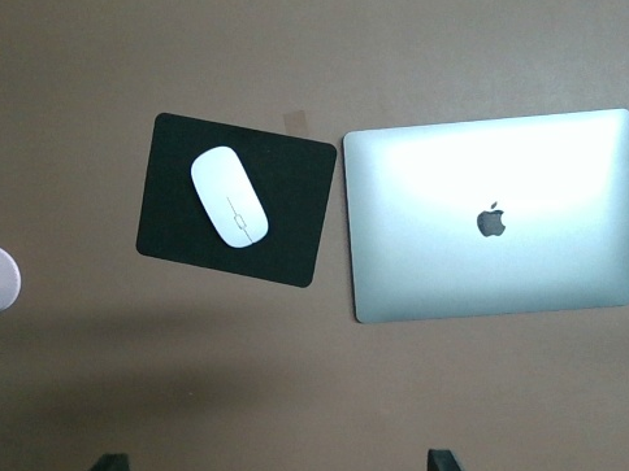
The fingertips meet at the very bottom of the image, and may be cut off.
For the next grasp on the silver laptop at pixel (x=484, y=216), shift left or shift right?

right

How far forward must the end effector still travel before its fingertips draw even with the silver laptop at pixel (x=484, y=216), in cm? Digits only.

38.8

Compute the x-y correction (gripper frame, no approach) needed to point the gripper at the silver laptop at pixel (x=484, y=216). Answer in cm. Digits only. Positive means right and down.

19.4, -9.0

